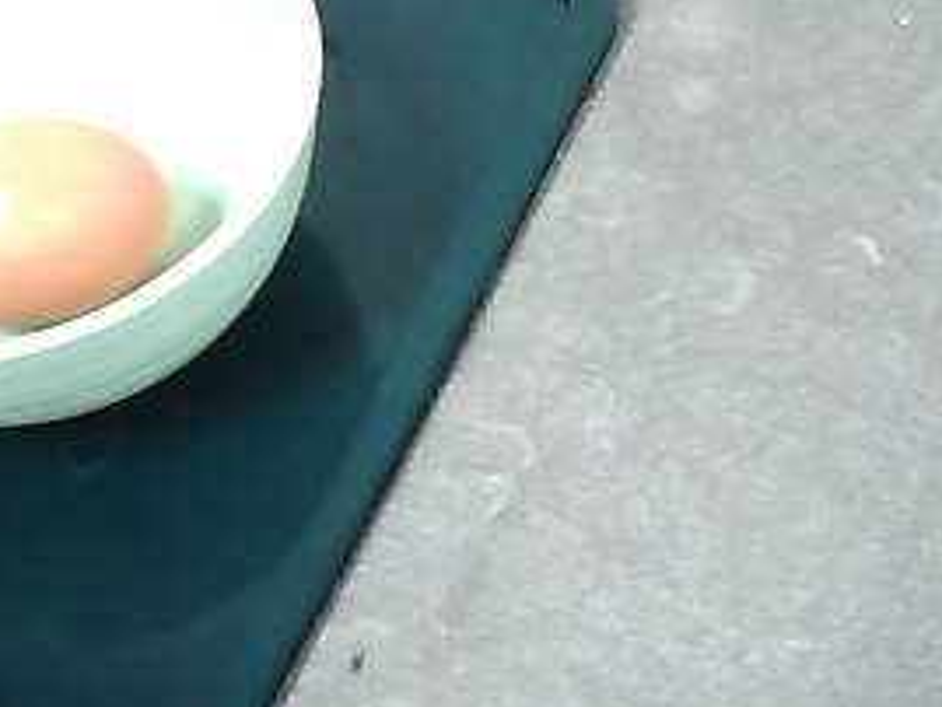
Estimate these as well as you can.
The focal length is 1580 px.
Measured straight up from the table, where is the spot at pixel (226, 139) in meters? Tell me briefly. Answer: Relative to the table, the height of the spot at pixel (226, 139) is 0.029 meters.
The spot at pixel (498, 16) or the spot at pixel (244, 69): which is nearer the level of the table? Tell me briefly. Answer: The one that's lower is the spot at pixel (498, 16).
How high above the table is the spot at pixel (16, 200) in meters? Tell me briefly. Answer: Relative to the table, the height of the spot at pixel (16, 200) is 0.040 meters.
